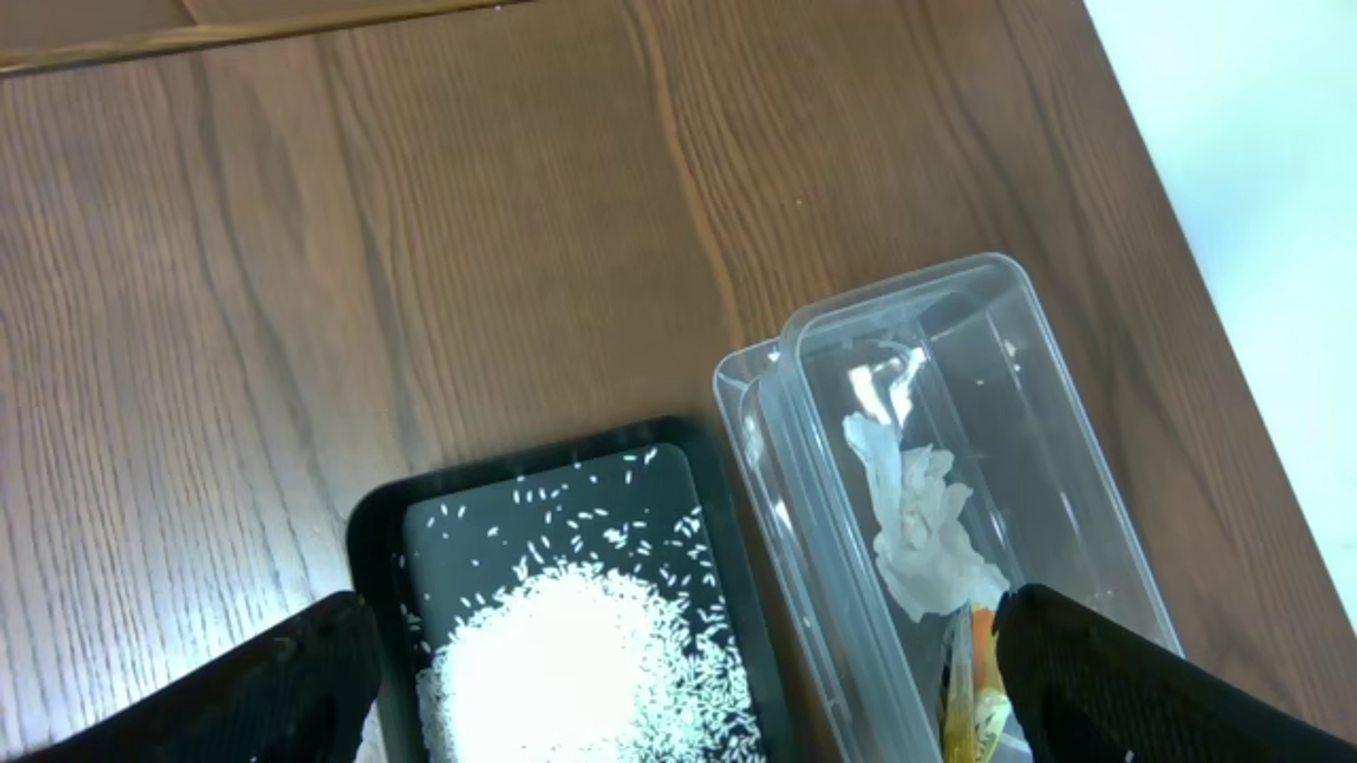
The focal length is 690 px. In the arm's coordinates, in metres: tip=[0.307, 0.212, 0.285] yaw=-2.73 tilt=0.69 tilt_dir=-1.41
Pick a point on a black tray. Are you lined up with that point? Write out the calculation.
Black tray: at (378, 549)
Going straight down, the gripper lands at: (570, 550)
Error right in the image: about -0.099 m
Error up in the image: about 0.000 m
Image right, in the arm's axes = (cos(yaw), sin(yaw)) = (cos(-2.73), sin(-2.73)) = (-0.916, -0.400)
Image up, in the arm's axes = (-sin(yaw), cos(yaw)) = (0.400, -0.916)
Move = error right * image right + error up * image up = -0.099 * (-0.916, -0.400) + 0.000 * (0.400, -0.916) = (0.091, 0.040) m
Goal = tip + move = (0.307, 0.212) + (0.091, 0.040) = (0.398, 0.252) m
Distance to move = sqrt(0.091^2 + 0.040^2) = 0.099 m
Lined up (within 0.02 m)? 0.099 >= 0.02, so no
